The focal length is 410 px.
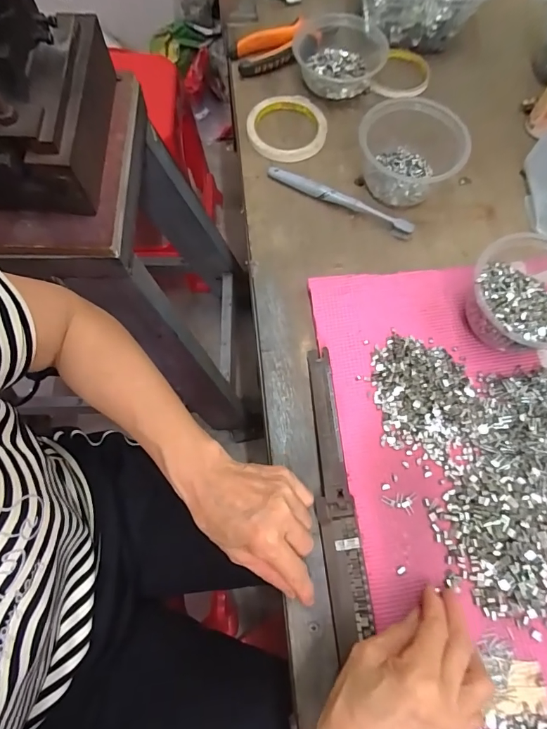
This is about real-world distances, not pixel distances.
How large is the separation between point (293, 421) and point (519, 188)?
402 millimetres

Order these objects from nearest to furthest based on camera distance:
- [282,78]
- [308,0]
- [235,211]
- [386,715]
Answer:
[386,715] < [282,78] < [308,0] < [235,211]

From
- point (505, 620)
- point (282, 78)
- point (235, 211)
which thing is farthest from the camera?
point (235, 211)

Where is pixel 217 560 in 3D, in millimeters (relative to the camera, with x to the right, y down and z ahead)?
(-62, 220, 443)

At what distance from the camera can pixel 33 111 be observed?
1.447 feet

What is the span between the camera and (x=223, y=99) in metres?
1.458

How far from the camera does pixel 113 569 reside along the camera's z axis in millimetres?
431

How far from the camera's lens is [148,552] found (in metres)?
0.442

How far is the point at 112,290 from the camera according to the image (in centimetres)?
58.3

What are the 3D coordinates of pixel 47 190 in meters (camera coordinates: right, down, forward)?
(-0.261, -0.200, 0.483)

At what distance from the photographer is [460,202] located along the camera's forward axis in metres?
0.494

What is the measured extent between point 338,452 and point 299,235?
25.0 cm

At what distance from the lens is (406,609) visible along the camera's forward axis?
321 mm

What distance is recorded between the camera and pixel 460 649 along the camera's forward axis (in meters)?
0.271

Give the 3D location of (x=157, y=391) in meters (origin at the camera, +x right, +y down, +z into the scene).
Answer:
(-0.102, 0.025, 0.357)

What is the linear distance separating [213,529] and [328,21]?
0.628 m

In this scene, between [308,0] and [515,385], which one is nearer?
[515,385]

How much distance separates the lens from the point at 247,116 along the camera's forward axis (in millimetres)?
520

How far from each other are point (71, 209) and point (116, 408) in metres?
0.296

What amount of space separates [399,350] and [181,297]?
0.975m

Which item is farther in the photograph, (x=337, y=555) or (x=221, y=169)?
(x=221, y=169)

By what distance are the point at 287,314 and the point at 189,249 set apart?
2.062 feet

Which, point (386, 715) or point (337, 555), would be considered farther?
point (337, 555)
